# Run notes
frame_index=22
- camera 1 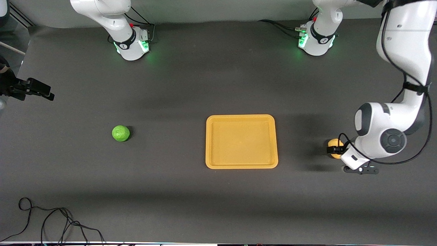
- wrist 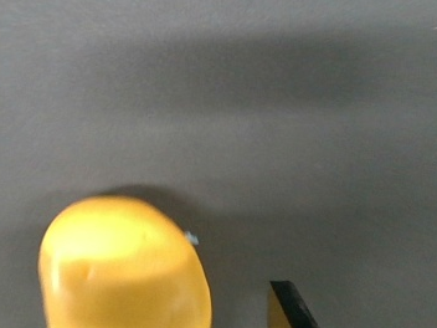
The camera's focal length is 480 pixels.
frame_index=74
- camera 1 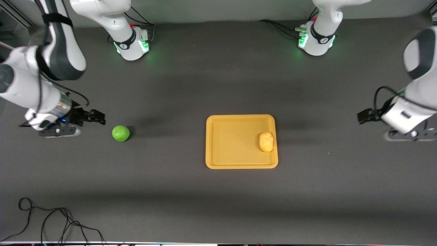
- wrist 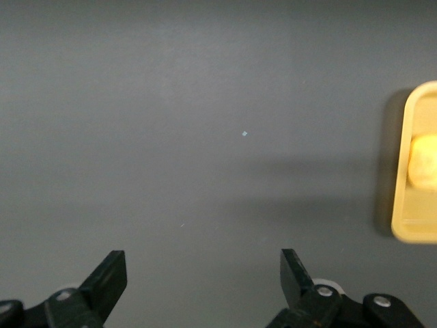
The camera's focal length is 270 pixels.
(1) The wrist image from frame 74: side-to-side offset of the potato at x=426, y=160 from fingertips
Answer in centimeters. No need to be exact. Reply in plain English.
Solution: Roughly 32 cm to the right for the potato at x=426, y=160.
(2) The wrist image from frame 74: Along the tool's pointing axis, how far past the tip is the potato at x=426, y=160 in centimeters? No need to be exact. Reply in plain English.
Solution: 24 cm along the approach axis.
